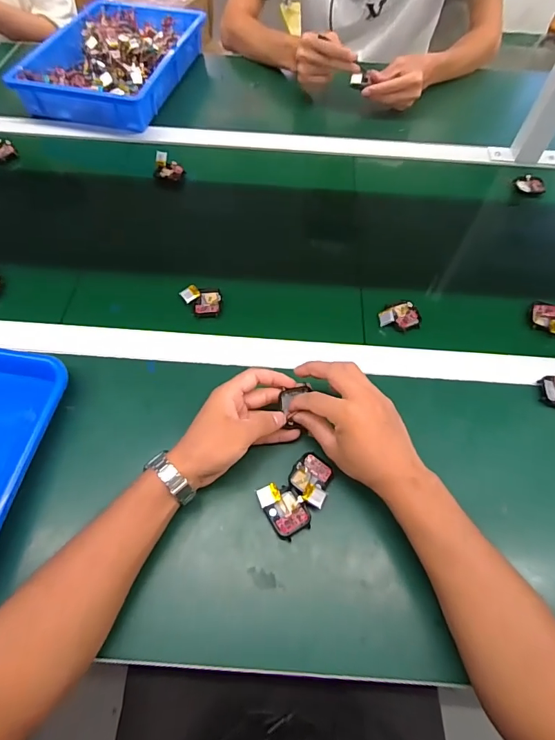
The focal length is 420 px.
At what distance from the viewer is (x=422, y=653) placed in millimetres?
355

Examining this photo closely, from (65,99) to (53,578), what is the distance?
744 mm

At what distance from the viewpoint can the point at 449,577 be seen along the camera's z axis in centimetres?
34.3

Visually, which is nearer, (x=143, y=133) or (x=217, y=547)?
(x=217, y=547)

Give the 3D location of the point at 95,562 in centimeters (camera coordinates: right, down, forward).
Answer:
(-14.7, 15.6, 33.8)

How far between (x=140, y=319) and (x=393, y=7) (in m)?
0.839

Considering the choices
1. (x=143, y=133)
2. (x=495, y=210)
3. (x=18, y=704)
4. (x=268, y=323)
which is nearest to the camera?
(x=18, y=704)

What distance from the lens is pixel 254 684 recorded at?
1.749 ft

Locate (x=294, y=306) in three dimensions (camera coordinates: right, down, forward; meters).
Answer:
(0.026, -0.096, 0.632)

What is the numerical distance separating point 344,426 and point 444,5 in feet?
3.337

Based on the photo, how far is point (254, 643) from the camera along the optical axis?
1.196 feet

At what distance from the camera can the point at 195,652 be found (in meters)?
0.357

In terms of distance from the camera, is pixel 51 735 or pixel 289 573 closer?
pixel 289 573

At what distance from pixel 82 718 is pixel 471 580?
0.959 meters

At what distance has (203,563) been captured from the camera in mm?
390

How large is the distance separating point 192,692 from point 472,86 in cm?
125.4

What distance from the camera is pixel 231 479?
428 millimetres

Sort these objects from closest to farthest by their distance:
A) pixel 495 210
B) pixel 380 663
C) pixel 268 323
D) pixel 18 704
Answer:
pixel 18 704, pixel 380 663, pixel 268 323, pixel 495 210

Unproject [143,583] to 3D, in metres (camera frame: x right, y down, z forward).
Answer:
(-0.120, 0.191, 0.372)

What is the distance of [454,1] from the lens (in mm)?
875

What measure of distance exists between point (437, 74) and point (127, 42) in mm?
574

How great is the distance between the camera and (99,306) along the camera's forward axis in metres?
0.523

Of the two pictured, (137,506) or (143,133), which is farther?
(143,133)
